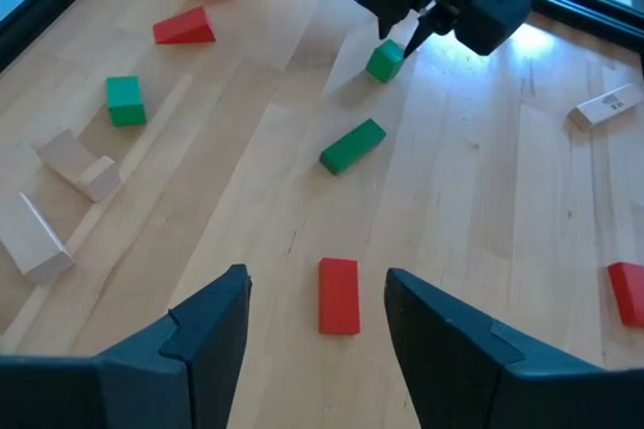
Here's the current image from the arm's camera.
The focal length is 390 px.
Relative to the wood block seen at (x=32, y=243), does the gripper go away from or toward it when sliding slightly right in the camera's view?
Away from.
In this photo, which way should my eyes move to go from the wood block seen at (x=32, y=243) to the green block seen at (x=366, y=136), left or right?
Right.
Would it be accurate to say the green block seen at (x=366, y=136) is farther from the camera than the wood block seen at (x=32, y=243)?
Yes.
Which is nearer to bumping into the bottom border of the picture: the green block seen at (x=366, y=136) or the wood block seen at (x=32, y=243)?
The wood block.
